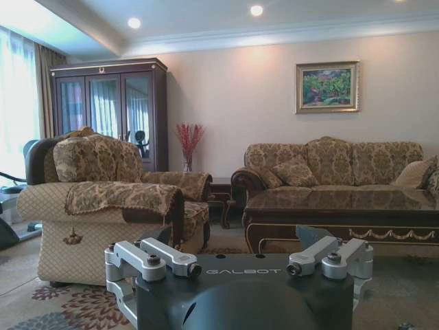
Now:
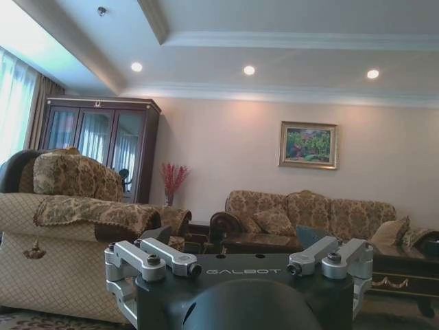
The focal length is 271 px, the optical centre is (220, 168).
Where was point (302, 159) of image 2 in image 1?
[321, 104]
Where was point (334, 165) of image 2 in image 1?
[355, 106]
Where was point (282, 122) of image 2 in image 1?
[297, 65]
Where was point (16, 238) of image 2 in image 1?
[53, 224]
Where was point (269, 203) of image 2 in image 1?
[288, 154]
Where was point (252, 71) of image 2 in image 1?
[259, 11]
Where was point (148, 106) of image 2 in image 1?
[153, 66]
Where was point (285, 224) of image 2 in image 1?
[305, 174]
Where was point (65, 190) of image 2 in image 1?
[88, 175]
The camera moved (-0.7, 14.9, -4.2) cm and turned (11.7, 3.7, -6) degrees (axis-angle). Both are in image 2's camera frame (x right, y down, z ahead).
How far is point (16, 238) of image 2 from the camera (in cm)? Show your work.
Match in image 1: (53, 224)
Lens distortion: small
With the camera's turn undone = (53, 224) rotated by (-11.7, -3.7, 6) degrees = (8, 268)
Shift in y = 268 − 238 = 30 px
Pixels from centre = 268 − 168 = 100 px
Depth = (focal length × move down − pixels from centre × move ahead) / shift = (271 × 14.9 − 100 × (-4.2)) / 30 = (4037.9 − (-420)) / 30 = 4457.9 / 30 = 148.6 cm
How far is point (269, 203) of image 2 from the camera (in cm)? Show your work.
Match in image 1: (288, 154)
Lens distortion: small
With the camera's turn undone = (288, 154) rotated by (-11.7, -3.7, 6) degrees = (269, 216)
Shift in y = 216 − 203 = 13 px
Pixels from centre = 216 − 168 = 48 px
Depth = (focal length × move down − pixels from centre × move ahead) / shift = (271 × 14.9 − 48 × (-4.2)) / 13 = (4037.9 − (-201.6)) / 13 = 4239.5 / 13 = 326.1 cm
